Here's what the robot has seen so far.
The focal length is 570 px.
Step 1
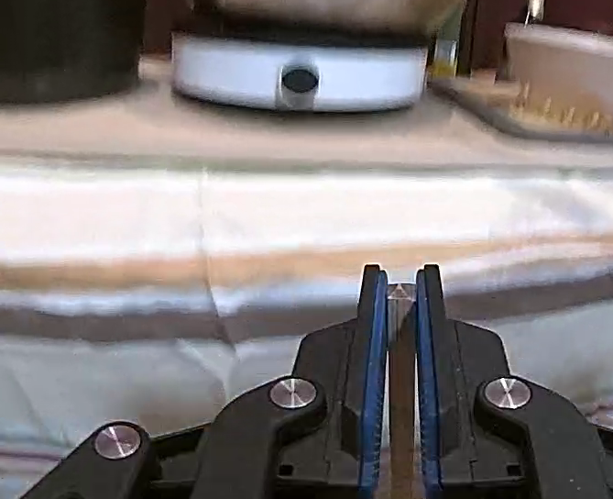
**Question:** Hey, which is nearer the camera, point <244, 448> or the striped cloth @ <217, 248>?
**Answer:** point <244, 448>

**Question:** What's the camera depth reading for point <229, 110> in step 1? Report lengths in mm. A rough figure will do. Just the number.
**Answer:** 492

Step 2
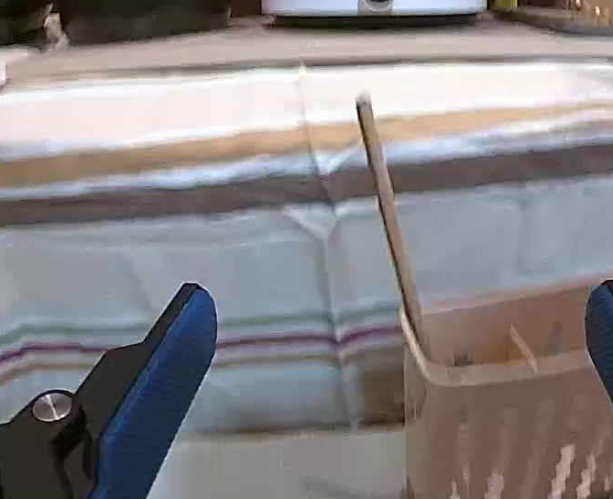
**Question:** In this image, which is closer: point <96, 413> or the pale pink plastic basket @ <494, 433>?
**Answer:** point <96, 413>

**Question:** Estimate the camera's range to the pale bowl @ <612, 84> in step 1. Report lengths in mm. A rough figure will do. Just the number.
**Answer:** 421

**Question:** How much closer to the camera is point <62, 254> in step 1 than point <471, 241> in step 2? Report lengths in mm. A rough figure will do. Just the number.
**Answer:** 88

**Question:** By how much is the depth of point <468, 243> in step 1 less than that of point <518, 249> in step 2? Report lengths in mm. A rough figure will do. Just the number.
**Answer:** 63

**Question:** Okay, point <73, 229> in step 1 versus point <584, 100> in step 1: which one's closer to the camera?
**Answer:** point <73, 229> in step 1

